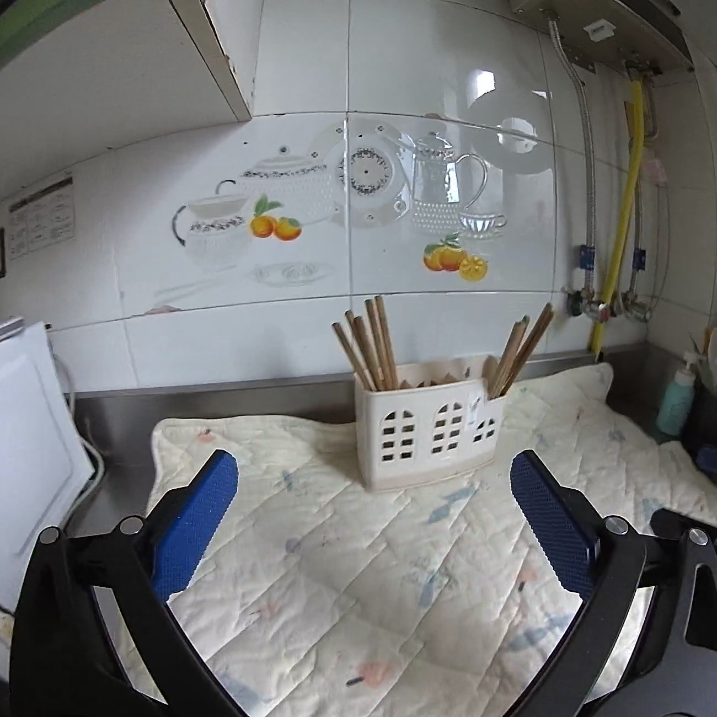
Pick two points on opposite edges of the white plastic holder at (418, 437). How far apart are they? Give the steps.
Physical span ≈ 15.4 cm
Edge pixels: (423, 363), (437, 480)
Span in the image = √((437 - 423)² + (480 - 363)²) = 118 px
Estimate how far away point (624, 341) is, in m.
0.569
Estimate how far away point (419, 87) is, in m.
0.357
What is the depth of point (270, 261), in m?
0.407
